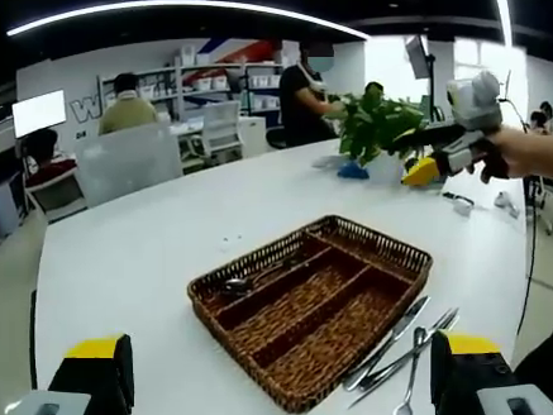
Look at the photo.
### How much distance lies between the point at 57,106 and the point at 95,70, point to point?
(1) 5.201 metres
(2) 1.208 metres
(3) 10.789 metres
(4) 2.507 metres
4

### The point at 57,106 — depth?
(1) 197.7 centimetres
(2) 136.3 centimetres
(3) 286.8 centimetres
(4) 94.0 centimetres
1

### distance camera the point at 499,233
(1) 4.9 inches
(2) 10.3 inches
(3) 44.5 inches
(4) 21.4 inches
4

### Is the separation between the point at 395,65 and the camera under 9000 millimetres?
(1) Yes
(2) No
1

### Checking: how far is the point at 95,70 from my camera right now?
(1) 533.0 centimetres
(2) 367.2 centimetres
2

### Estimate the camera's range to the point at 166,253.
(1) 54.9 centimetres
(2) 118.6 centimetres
1

